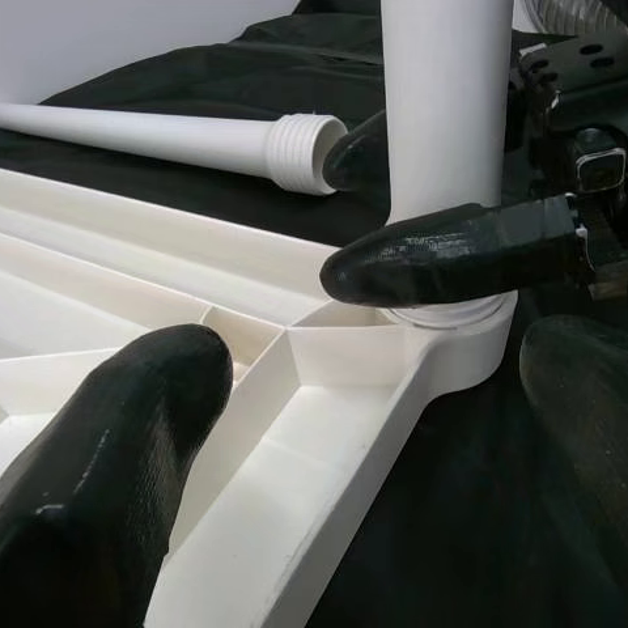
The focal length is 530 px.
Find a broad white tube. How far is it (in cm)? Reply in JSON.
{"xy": [446, 46], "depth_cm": 12.6}
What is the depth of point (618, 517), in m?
0.07
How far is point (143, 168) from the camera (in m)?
0.38
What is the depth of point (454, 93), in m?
0.13
